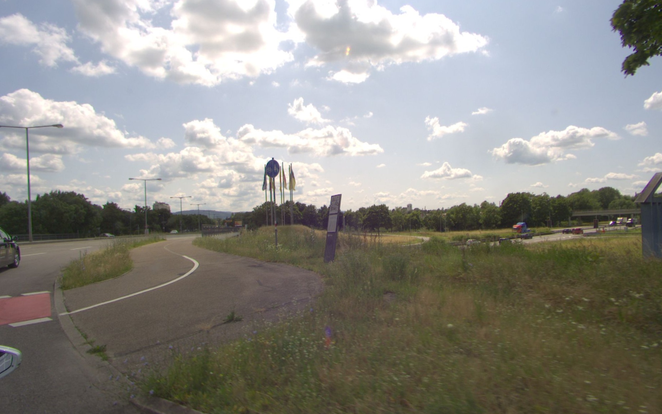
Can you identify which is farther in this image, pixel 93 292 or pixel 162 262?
pixel 162 262

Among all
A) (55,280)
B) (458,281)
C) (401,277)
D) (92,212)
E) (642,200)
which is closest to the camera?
(401,277)

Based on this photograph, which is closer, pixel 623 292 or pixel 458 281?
pixel 623 292

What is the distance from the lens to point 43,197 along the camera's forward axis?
6532 centimetres

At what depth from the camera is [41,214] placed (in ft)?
205

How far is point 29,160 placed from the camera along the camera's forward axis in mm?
31989

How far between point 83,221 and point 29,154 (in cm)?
4980

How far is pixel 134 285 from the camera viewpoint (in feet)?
26.7

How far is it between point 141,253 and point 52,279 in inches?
249

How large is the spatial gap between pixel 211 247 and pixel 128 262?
5.16 meters

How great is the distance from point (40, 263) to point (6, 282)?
17.3 feet

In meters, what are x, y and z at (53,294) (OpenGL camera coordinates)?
(-6.24, -1.89, -7.83)

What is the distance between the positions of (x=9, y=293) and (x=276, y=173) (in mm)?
7400

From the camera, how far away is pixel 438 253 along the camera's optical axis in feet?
30.3

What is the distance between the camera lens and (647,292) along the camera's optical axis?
500 cm

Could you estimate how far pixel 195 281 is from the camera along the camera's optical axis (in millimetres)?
8230

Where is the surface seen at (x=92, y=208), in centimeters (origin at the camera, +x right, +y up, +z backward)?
(-5115, -26, -7521)

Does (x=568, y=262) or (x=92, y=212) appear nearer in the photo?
(x=568, y=262)

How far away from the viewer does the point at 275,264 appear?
10.6 m

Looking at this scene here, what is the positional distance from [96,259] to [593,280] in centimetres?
1406

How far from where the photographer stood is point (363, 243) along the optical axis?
13.6 m

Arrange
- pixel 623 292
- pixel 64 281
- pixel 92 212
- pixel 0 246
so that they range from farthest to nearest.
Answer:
pixel 92 212 > pixel 0 246 > pixel 64 281 > pixel 623 292

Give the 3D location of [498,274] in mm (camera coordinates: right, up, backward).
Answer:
(2892, -1120, -6021)
